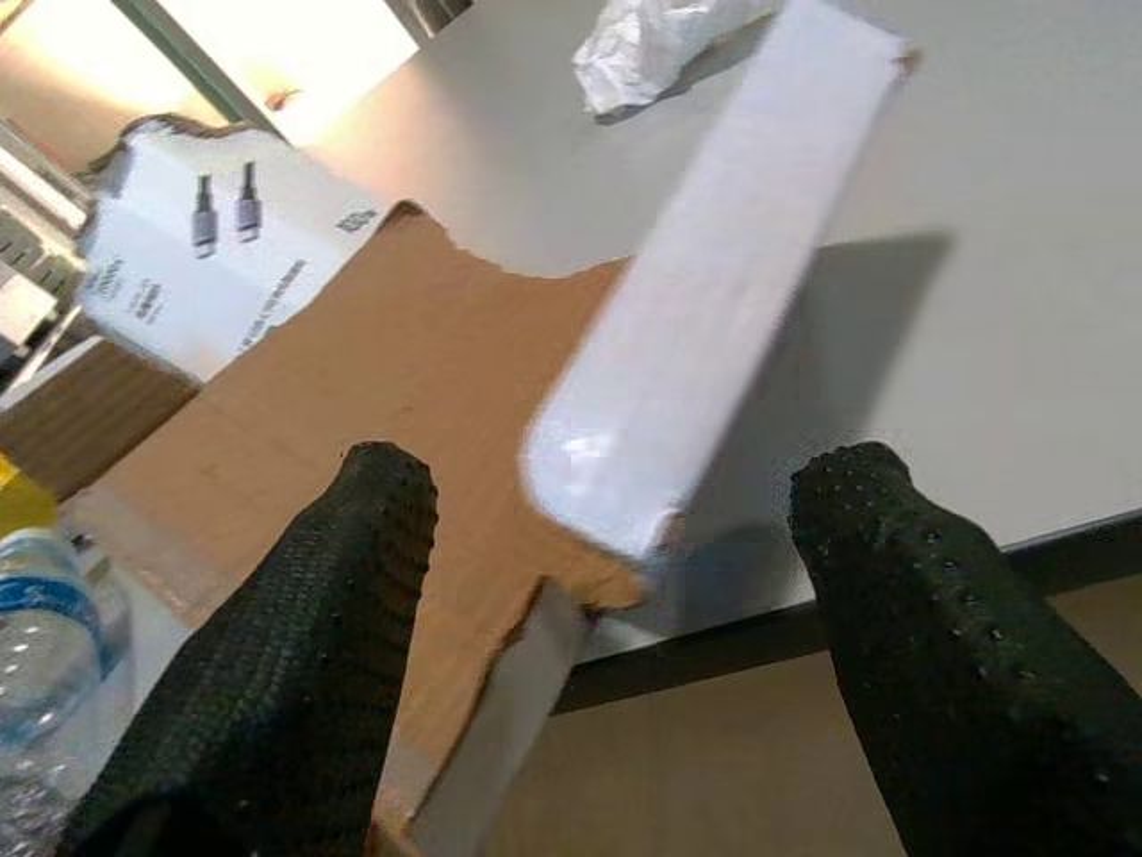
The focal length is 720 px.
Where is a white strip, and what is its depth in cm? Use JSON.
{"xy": [632, 424], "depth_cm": 9.3}
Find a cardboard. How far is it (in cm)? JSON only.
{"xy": [430, 352], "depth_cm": 18.5}
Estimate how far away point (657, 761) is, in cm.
10.7
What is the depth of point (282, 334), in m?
0.20
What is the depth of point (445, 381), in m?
0.18
